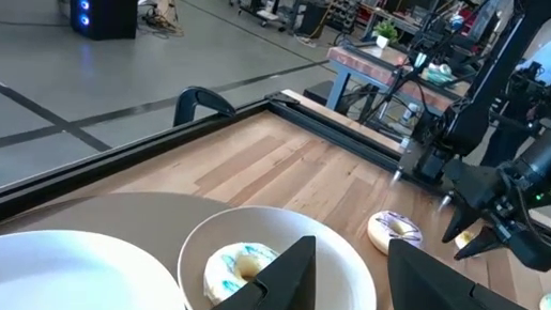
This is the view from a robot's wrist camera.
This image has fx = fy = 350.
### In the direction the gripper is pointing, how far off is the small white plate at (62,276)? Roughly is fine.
0.15 metres.

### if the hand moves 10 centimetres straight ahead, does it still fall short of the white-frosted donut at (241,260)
Yes.

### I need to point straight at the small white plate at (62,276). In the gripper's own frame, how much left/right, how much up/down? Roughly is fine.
0.24 metres left; 0.11 metres down.

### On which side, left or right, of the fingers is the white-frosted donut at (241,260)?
Left.

